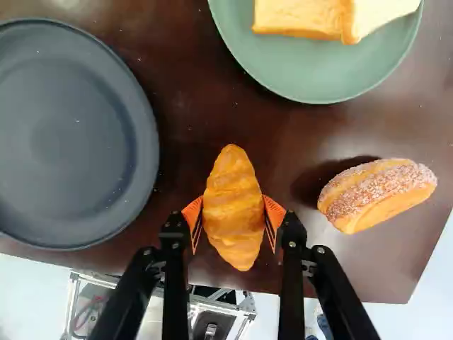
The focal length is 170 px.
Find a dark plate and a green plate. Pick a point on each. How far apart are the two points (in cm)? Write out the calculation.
Dark plate: at (67, 135), depth ≈ 19.1 cm
Green plate: at (311, 78), depth ≈ 19.9 cm
Offset across the image ≈ 29.3 cm
Depth offset = 19.9 - 19.1 = 0.8 cm
Total distance = √(offset across the image² + depth offset²) = √(29.3² + 0.8²) = 29.3 cm
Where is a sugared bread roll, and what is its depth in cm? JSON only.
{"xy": [379, 195], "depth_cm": 17.9}
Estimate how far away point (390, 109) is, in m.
0.221
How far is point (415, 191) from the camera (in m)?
0.182
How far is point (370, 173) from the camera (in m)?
0.196
